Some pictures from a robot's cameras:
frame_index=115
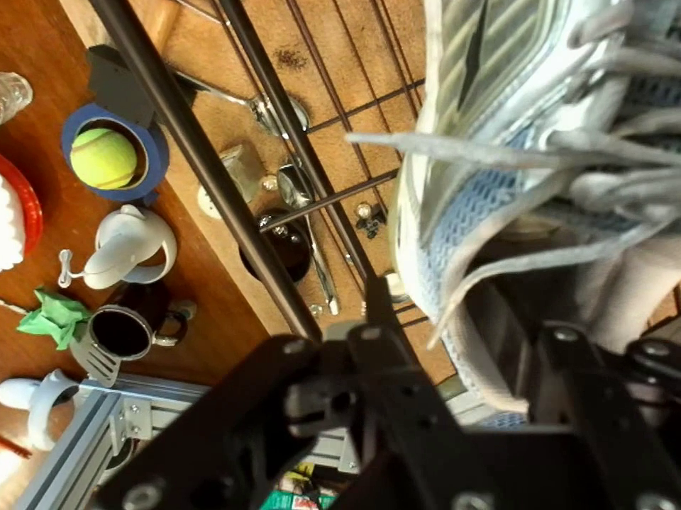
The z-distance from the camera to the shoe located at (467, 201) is 13 cm.
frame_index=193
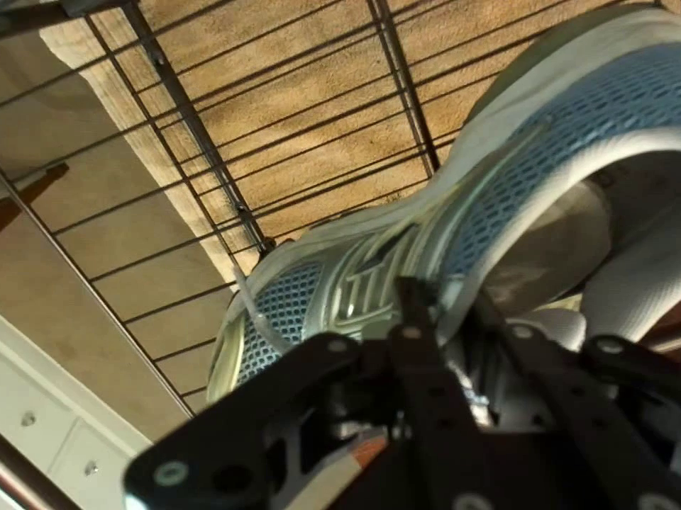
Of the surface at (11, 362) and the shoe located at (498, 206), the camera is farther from the surface at (11, 362).
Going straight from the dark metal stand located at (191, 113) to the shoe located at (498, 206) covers 44 cm.
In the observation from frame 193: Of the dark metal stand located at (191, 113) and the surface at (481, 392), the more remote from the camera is the dark metal stand located at (191, 113).
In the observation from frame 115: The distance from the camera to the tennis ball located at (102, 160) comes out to 53 cm.
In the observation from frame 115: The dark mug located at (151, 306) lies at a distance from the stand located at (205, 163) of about 42 cm.
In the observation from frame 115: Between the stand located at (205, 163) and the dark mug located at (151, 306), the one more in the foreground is the stand.
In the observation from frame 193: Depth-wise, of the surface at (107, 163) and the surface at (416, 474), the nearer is the surface at (416, 474).
